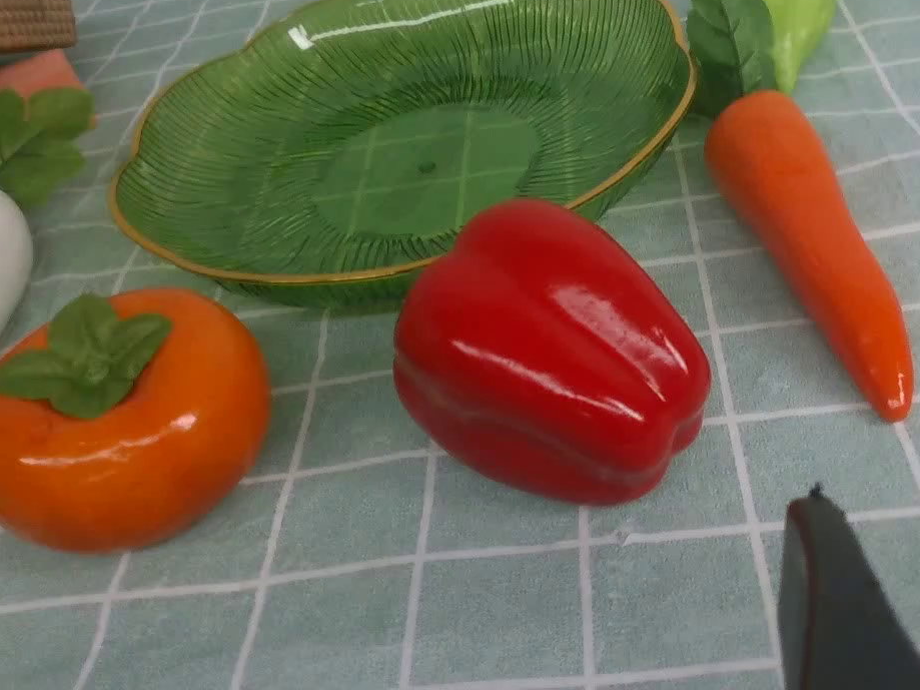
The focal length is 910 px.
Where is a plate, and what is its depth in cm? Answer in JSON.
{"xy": [475, 87], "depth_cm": 46.4}
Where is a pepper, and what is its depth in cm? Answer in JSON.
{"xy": [555, 376], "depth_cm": 23.7}
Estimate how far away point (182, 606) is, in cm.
26.9
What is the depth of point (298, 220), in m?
0.406
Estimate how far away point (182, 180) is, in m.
0.416
